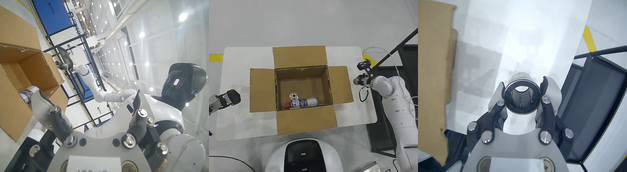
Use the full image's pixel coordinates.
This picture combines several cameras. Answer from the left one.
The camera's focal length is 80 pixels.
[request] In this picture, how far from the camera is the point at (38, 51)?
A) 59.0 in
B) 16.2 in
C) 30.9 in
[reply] B
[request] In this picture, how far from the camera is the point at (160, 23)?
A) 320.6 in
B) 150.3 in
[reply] B
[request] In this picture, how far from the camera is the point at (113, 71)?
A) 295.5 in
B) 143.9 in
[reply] A
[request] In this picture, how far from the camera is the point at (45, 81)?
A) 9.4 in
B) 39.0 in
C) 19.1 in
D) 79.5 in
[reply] C
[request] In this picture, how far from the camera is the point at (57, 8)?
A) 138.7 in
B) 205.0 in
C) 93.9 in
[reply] C
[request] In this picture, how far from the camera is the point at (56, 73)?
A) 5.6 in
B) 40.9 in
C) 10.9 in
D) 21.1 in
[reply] D
